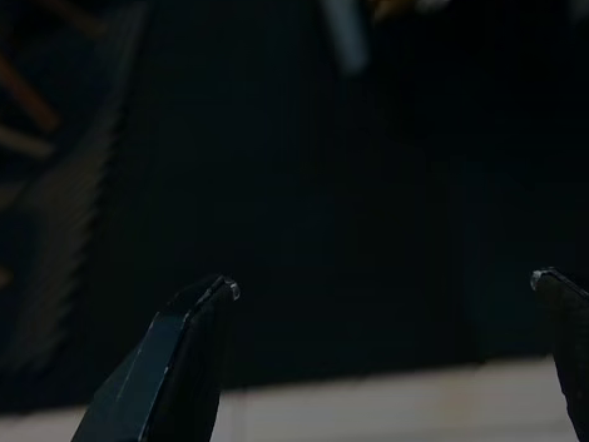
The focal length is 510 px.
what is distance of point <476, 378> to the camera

Around 0.780m

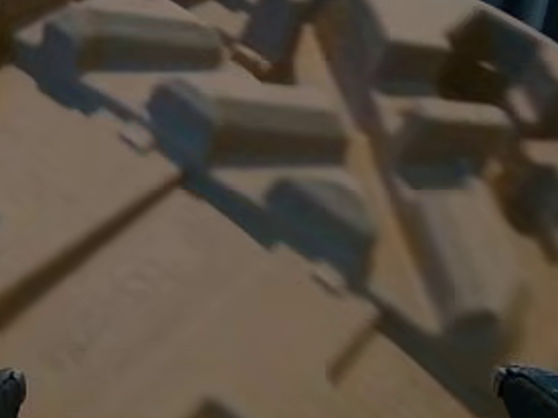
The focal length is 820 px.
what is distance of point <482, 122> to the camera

Around 0.338m

